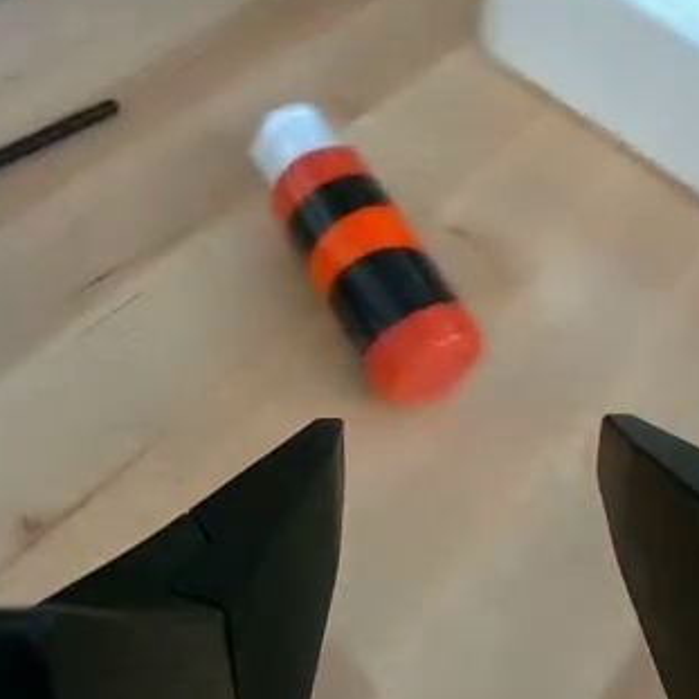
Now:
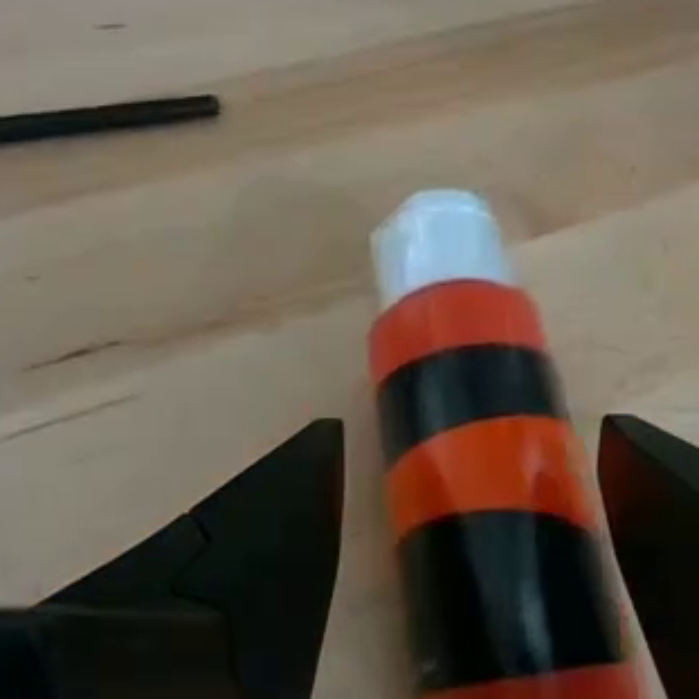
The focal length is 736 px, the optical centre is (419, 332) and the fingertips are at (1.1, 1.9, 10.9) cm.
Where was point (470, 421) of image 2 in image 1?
[336, 220]
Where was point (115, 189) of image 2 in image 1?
[74, 179]
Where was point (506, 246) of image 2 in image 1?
[334, 127]
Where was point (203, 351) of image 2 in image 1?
[171, 256]
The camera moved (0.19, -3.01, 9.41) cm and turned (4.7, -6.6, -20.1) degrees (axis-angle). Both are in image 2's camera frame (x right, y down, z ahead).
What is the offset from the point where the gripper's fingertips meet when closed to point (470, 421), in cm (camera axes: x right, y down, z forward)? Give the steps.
In image 1: (336, 220)
Lens distortion: small
With the camera's turn undone = (336, 220) rotated by (-4.7, 6.6, 20.1) degrees = (452, 274)
Parallax in y = 274 - 421 = -147 px
Pixels from centre = 274 - 332 = -58 px
Depth = (focal length * move down - pixels from centre * move ahead) / parallax = (736 * (-3.01) - (-58) * 9.41) / (-147) = (-2215.36 - (-545.78)) / (-147) = -1669.58 / (-147) = 11.4 cm
Right of the camera = (x - centre x) * depth / focal length = (470 - 419) * 11.4 / 736 = 0.8 cm
Down from the camera = (y - centre y) * depth / focal length = (421 - 332) * 11.4 / 736 = 1.4 cm
Offset = (right, down, depth) - fingertips = (0.8, 1.4, 11.4) - (1.1, 1.9, 10.9) = (-0.3, -0.5, 0.5) cm
Is that point where the fingertips would close? maybe
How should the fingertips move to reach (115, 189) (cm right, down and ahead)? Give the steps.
In image 1: (74, 179)
Lens distortion: small
With the camera's turn undone = (74, 179) rotated by (-4.7, 6.6, 20.1) degrees = (234, 157)
Parallax in x = 234 - 115 = 119 px
Pixels from centre = 234 - 419 = -185 px
Depth = (focal length * move right - pixels from centre * move ahead) / parallax = (736 * 0.19 - (-185) * 9.41) / 119 = (139.84 - (-1740.85)) / 119 = 1880.69 / 119 = 15.8 cm
Right of the camera = (x - centre x) * depth / focal length = (115 - 419) * 15.8 / 736 = -6.5 cm
Down from the camera = (y - centre y) * depth / focal length = (189 - 332) * 15.8 / 736 = -3.1 cm
Offset = (right, down, depth) - fingertips = (-6.5, -3.1, 15.8) - (1.1, 1.9, 10.9) = (-7.6, -5.0, 4.9) cm
Is that point where the fingertips would close? no
